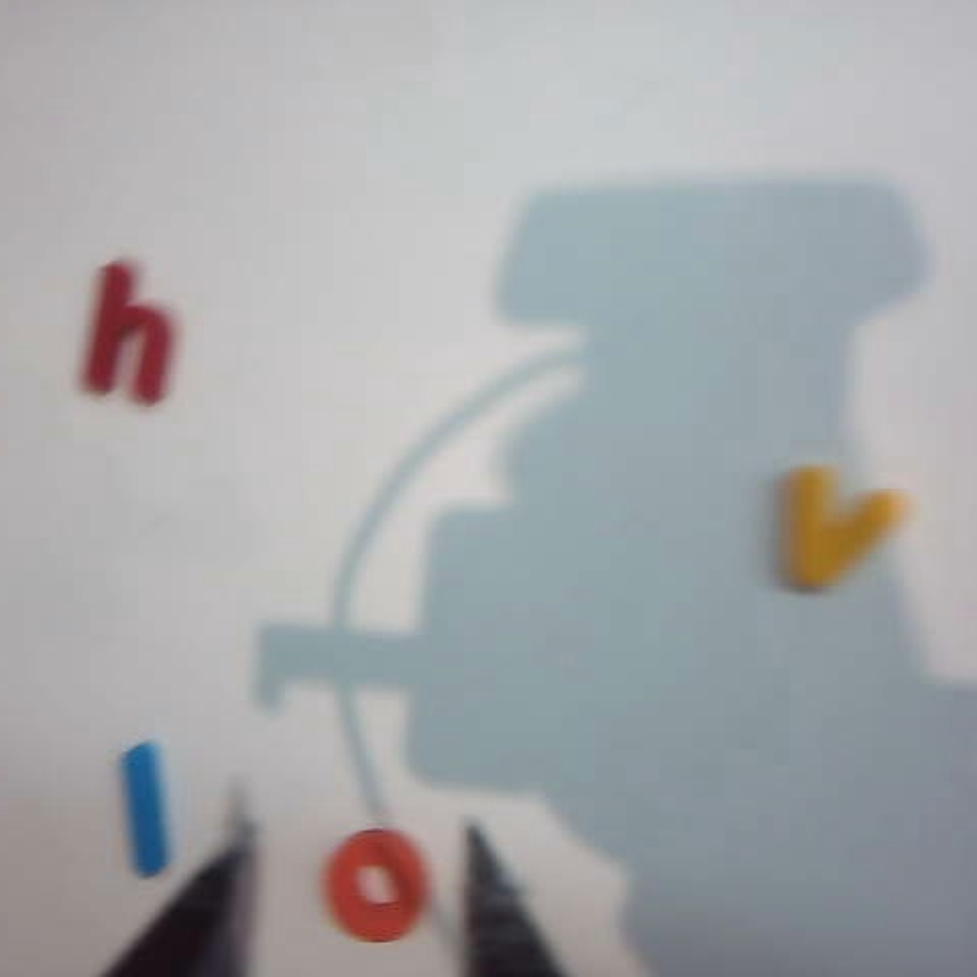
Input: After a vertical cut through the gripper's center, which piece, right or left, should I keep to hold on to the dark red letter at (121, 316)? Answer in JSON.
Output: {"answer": "left"}
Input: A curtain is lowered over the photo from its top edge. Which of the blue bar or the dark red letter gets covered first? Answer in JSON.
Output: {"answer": "the dark red letter"}
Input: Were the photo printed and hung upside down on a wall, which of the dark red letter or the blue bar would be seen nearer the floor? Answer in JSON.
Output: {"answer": "the dark red letter"}
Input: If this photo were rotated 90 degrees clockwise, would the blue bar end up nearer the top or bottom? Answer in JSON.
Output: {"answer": "top"}
